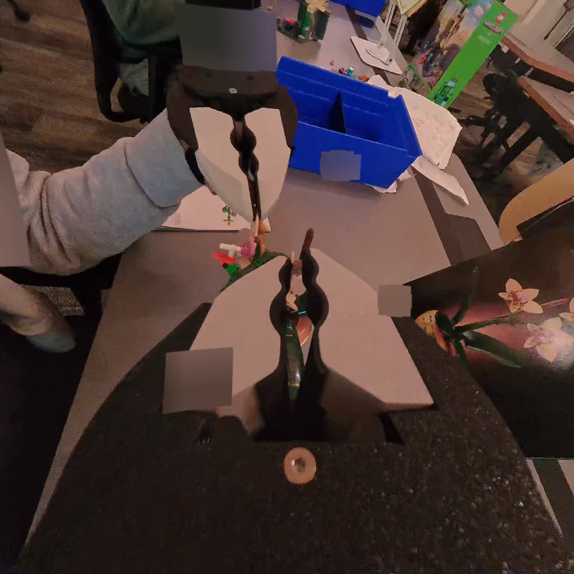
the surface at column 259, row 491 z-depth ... 4.8 centimeters
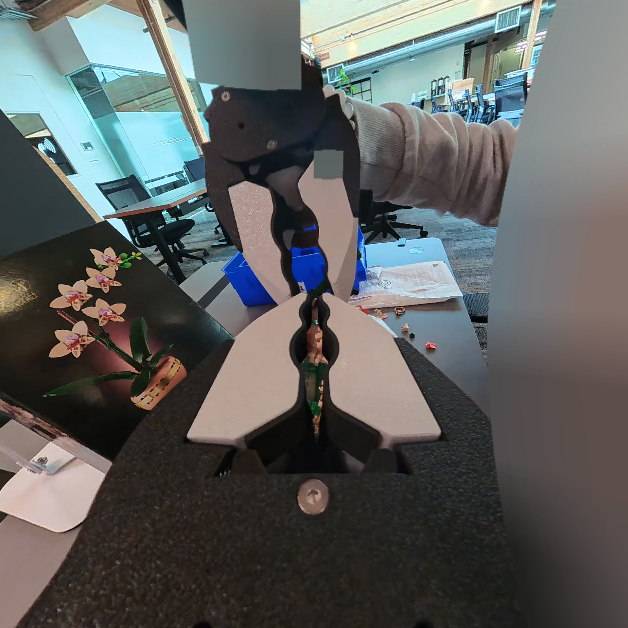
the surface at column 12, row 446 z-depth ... 40.7 centimeters
